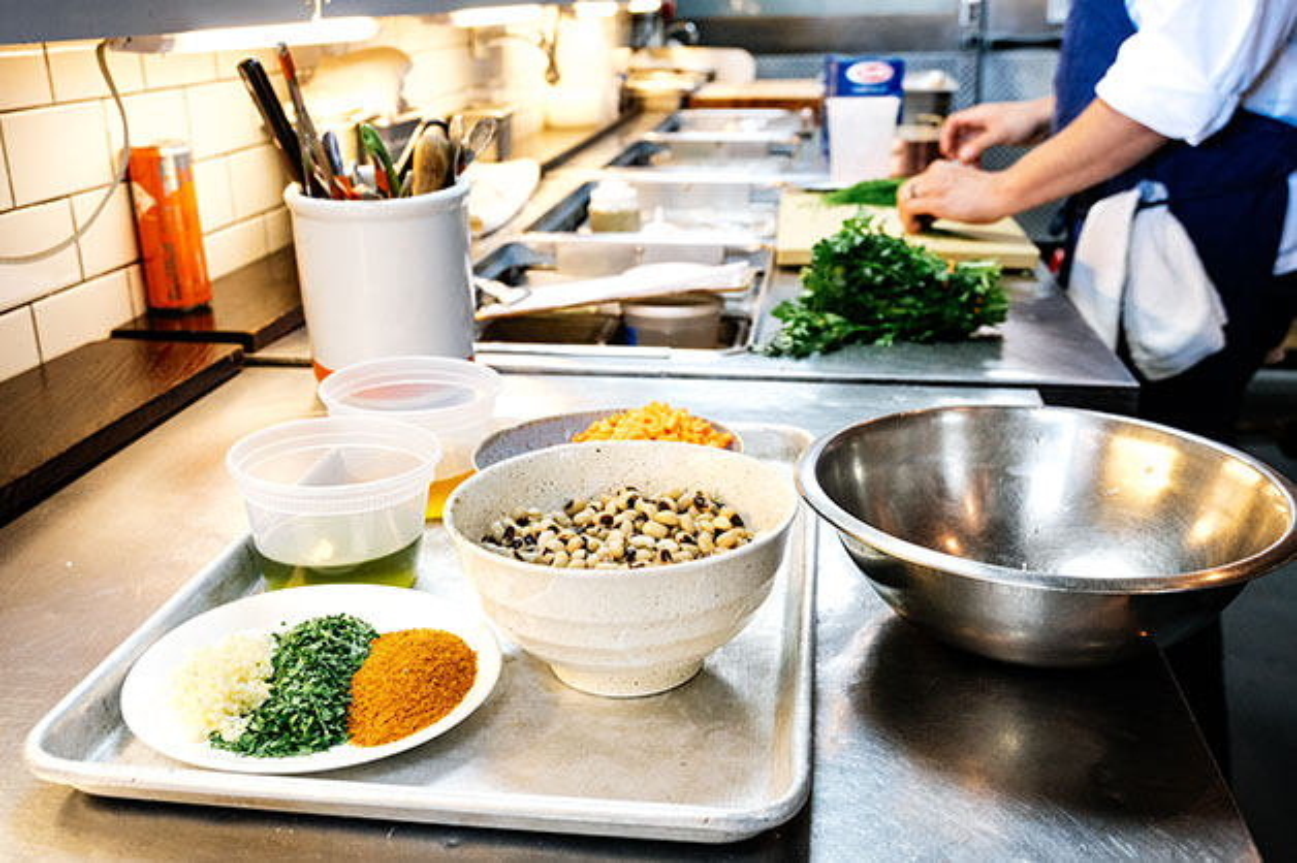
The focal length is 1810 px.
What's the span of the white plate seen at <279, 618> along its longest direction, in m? I make the white plate seen at <279, 618> about 0.195 m.
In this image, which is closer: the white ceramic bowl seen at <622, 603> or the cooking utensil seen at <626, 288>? The white ceramic bowl is closest.
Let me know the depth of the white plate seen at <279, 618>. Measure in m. Roughly 0.954 m.
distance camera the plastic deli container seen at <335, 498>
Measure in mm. The depth is 975 mm.
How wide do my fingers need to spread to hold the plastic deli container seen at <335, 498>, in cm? Around 10.0 cm, I'd say.
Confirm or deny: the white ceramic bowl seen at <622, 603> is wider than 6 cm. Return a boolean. true
